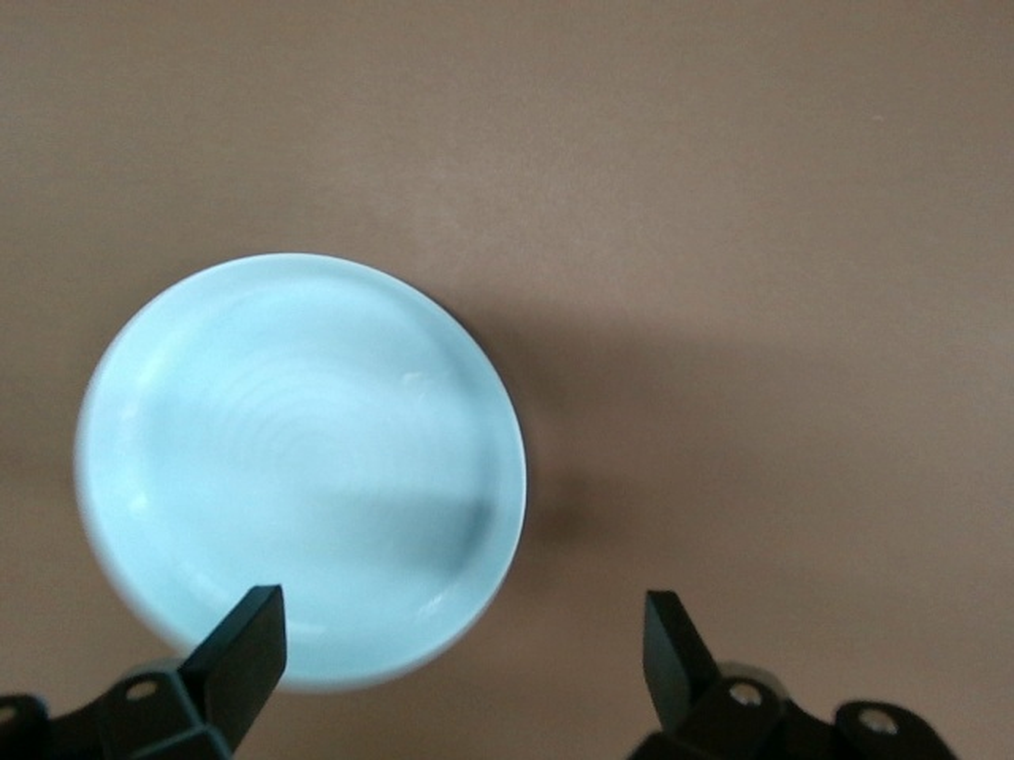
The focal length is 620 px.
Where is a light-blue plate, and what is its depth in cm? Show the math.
Location: (293, 426)
Edges: (87, 390), (515, 544)
Apparent span = sqrt((515 - 87)^2 + (544 - 390)^2) = 455 px
True span: about 19.2 cm
Distance from the camera = focal length * true span / apparent span = 620 * 19.2 / 455 = 26.2 cm
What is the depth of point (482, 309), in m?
0.257
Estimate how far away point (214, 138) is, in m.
0.248
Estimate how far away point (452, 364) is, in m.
0.253
